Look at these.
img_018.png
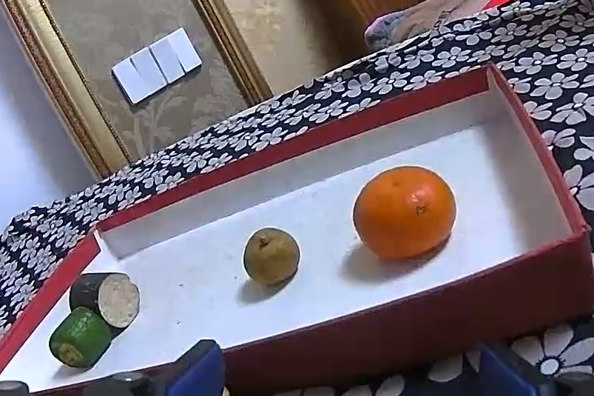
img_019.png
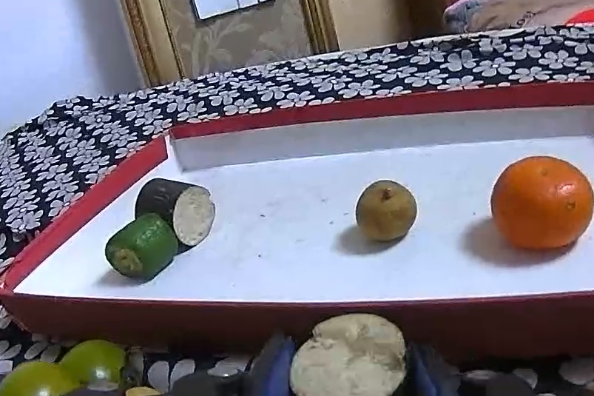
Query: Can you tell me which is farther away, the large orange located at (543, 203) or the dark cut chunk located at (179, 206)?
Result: dark cut chunk
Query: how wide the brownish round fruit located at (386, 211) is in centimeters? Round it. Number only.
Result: 3
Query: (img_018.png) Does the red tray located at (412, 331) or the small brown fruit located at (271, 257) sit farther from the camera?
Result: small brown fruit
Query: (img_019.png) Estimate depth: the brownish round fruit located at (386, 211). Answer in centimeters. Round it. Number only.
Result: 25
